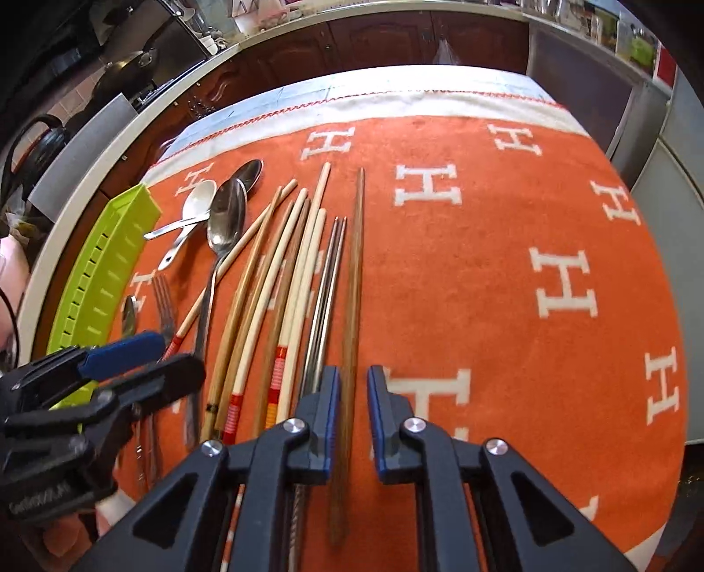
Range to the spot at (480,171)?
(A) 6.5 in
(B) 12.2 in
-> A
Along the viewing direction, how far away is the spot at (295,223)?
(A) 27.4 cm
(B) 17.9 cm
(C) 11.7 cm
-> B
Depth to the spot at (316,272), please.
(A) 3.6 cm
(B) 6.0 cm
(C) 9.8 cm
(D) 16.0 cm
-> D
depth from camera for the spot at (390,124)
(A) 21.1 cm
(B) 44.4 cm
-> A
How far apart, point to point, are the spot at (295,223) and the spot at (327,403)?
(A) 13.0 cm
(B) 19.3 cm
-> A
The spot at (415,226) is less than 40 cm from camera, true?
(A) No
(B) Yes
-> B
